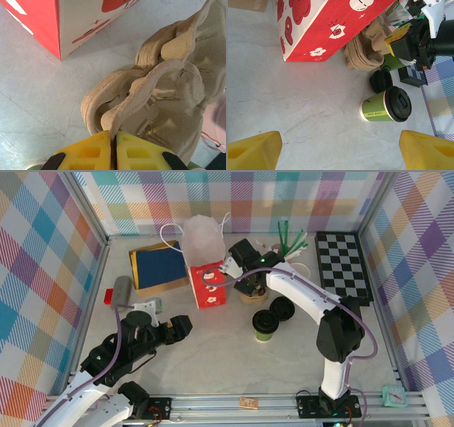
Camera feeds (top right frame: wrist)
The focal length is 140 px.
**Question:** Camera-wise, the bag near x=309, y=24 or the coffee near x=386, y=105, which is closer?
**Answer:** The bag is closest.

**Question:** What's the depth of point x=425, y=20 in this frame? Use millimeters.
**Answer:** That's 234mm.

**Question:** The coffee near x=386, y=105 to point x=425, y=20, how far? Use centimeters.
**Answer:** About 18.1cm apart.

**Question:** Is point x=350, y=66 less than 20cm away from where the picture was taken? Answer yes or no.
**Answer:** no

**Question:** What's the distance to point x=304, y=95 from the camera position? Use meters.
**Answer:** It's 0.316m away.

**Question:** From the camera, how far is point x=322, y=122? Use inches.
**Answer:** 12.7in, roughly.

